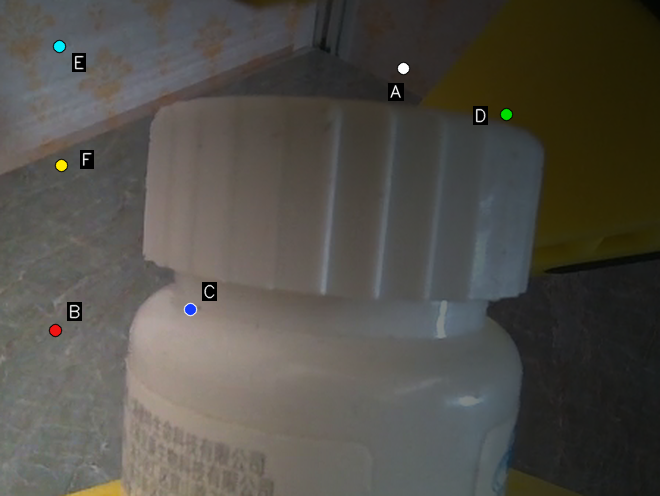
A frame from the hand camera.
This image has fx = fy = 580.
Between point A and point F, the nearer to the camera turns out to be point F.
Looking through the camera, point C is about 0.060 m away.
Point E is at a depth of 0.482 m.
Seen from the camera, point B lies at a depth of 0.357 m.
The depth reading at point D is 0.096 m.
